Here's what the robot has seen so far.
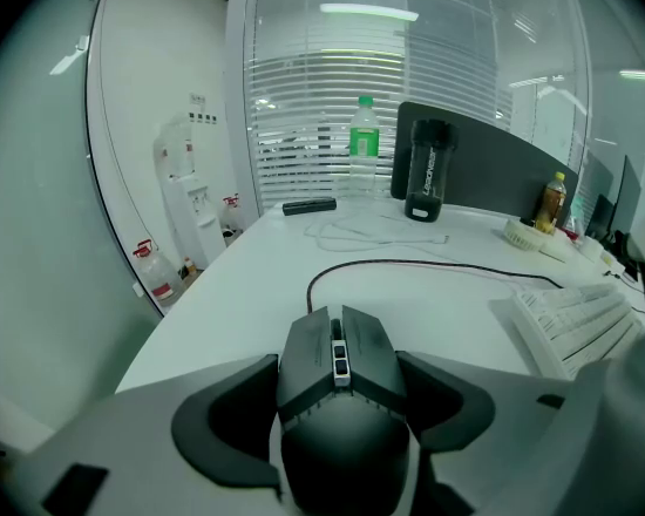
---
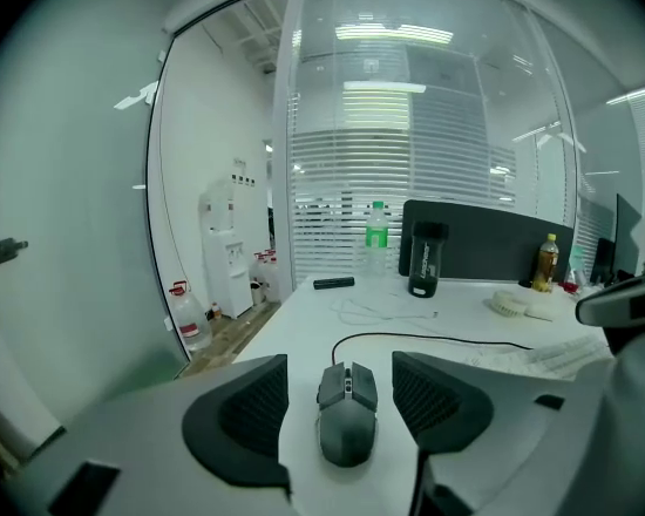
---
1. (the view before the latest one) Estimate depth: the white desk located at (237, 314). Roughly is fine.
6 inches
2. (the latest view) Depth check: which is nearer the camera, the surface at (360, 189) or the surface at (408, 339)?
the surface at (408, 339)
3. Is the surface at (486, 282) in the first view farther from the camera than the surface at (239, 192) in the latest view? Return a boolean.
false
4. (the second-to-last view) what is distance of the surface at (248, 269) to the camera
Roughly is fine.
8 inches
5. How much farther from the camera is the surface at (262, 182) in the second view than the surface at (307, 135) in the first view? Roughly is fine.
81 inches
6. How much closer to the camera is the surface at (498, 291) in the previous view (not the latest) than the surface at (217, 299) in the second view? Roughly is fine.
59 inches
